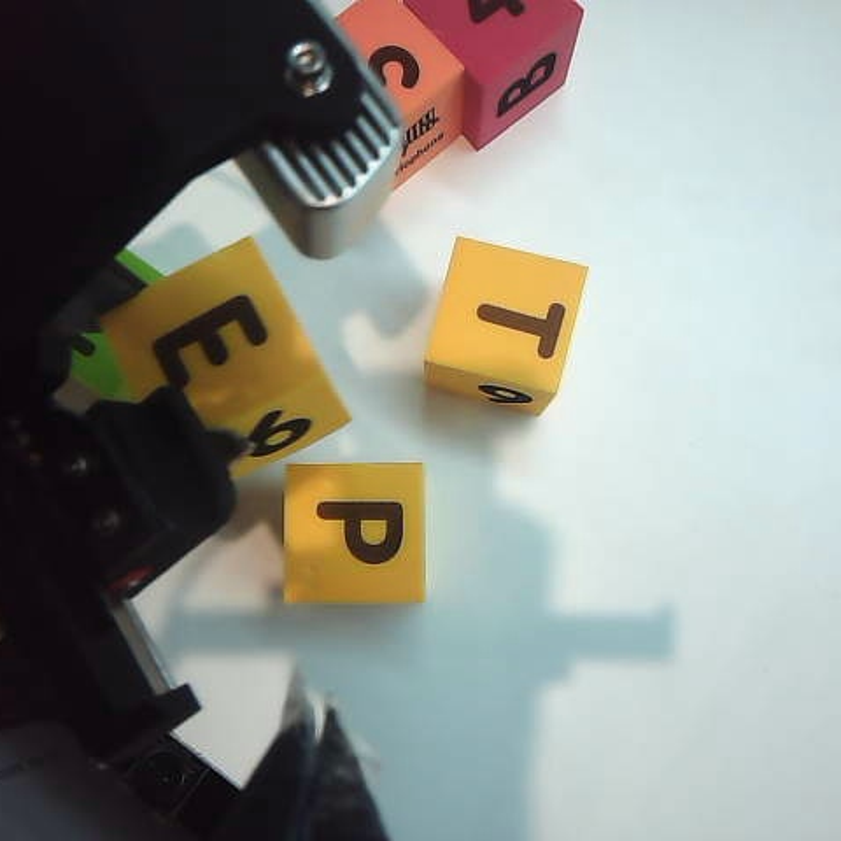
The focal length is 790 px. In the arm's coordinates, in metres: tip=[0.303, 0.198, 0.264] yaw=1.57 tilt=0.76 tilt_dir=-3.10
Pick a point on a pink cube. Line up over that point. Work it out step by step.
Pink cube: pixel (514, 44)
Spot straight below the gripper: (400, 628)
Error right in the image ≈ 0.044 m
Error up in the image ≈ 0.224 m
Image right, in the arm's axes = (cos(yaw), sin(yaw)) = (cos(1.57), sin(1.57)) = (0.001, 1.000)
Image up, in the arm's axes = (-sin(yaw), cos(yaw)) = (-1.000, 0.001)
Move = error right * image right + error up * image up = 0.044 * (0.001, 1.000) + 0.224 * (-1.000, 0.001) = (-0.224, 0.044) m
New position = tip + move = (0.303, 0.198) + (-0.224, 0.044) = (0.079, 0.242) m
Length of the move = sqrt((-0.224)^2 + 0.044^2) = 0.228 m
Already lined up (within 0.02 m)? 0.228 >= 0.02, so no
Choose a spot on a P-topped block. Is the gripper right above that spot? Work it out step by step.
P-topped block: pixel (354, 530)
Spot straight below the gripper: (400, 628)
Error right in the image ≈ -0.015 m
Error up in the image ≈ 0.037 m
Image right, in the arm's axes = (cos(yaw), sin(yaw)) = (cos(1.57), sin(1.57)) = (0.001, 1.000)
Image up, in the arm's axes = (-sin(yaw), cos(yaw)) = (-1.000, 0.001)
Move = error right * image right + error up * image up = -0.015 * (0.001, 1.000) + 0.037 * (-1.000, 0.001) = (-0.037, -0.015) m
New position = tip + move = (0.303, 0.198) + (-0.037, -0.015) = (0.266, 0.183) m
Length of the move = sqrt((-0.037)^2 + (-0.015)^2) = 0.040 m
Lined up (within 0.02 m)? 0.040 >= 0.02, so no
